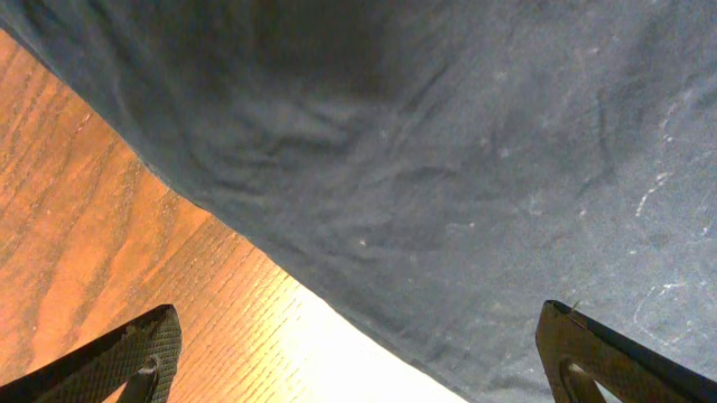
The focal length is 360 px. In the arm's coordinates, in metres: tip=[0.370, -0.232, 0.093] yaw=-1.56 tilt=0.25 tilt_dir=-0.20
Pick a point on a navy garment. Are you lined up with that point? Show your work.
Navy garment: at (452, 149)
Spot straight below the gripper: (346, 233)
Offset right in the picture ~ 0.052 m
Offset up in the picture ~ 0.043 m
Picture right, in the arm's axes = (cos(yaw), sin(yaw)) = (cos(-1.56), sin(-1.56)) = (0.011, -1.000)
Picture up, in the arm's axes = (-sin(yaw), cos(yaw)) = (1.000, 0.011)
Move = offset right * picture right + offset up * picture up = 0.052 * (0.011, -1.000) + 0.043 * (1.000, 0.011) = (0.044, -0.052) m
New position = tip + move = (0.370, -0.232) + (0.044, -0.052) = (0.414, -0.284) m
Distance to move = sqrt(0.044**2 + (-0.052)**2) = 0.068 m
Lined up (within 0.02 m)? 0.068 >= 0.02, so no
